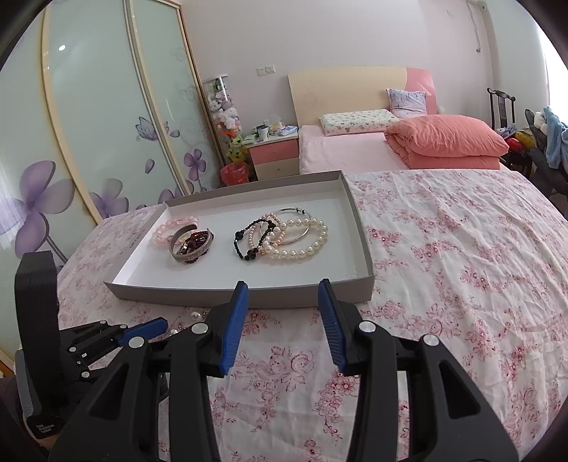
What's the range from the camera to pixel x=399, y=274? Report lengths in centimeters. 18.7cm
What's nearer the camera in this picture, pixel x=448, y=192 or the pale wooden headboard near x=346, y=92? pixel x=448, y=192
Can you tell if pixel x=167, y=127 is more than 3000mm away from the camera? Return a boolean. false
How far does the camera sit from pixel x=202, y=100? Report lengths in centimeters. 181.2cm
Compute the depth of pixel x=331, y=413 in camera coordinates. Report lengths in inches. 4.3in
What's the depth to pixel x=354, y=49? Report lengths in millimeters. 1450mm
